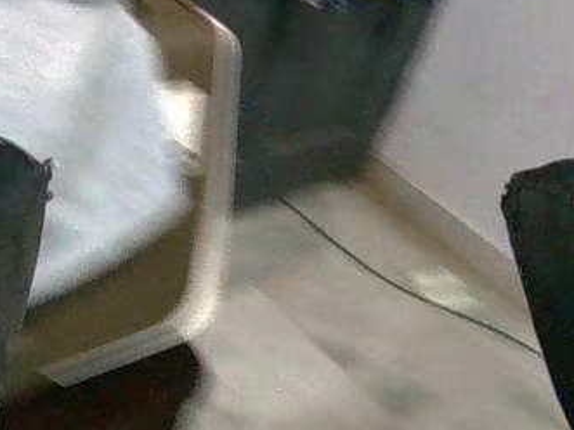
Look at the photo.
From the viewpoint of this photo, the point at column 110, row 61 is 31 cm away.
From where the picture was taken, the point at column 65, row 354 is about 39 cm away.
Looking through the camera, the point at column 84, row 201 is about 32 cm away.
Measured from the camera, the point at column 198, row 89 is 40 cm away.
The point at column 96, row 299 lies at roughly 38 cm from the camera.
The distance between the lens and the point at column 170, row 198 is 36 cm.
The point at column 65, row 4 lies at roughly 31 cm from the camera.
